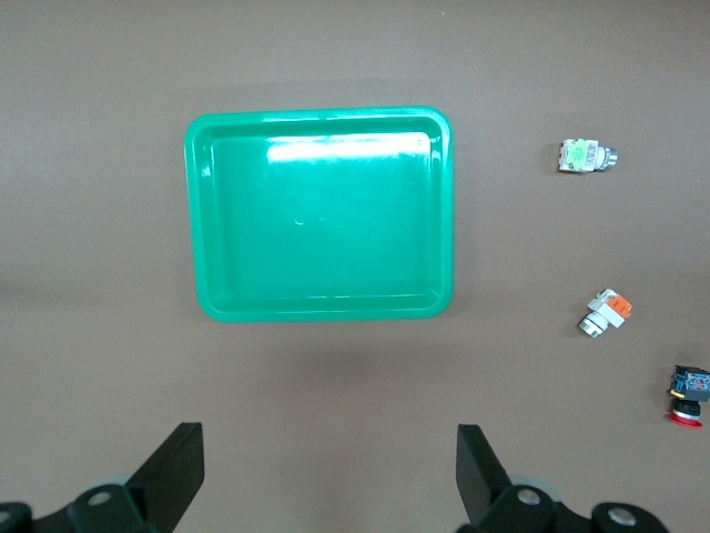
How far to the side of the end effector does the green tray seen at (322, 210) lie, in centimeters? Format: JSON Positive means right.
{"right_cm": -3.8}

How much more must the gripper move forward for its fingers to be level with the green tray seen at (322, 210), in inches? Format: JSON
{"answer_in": 16.3}

